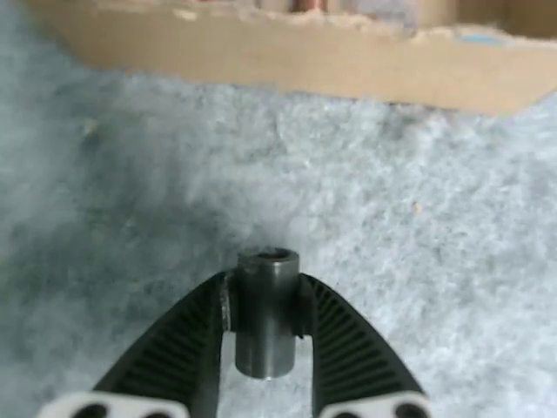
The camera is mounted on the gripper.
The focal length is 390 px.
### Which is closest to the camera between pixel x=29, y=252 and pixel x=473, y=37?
pixel x=473, y=37

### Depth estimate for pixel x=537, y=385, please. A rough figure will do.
about 0.14 m

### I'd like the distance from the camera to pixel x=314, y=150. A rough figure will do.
about 0.14 m

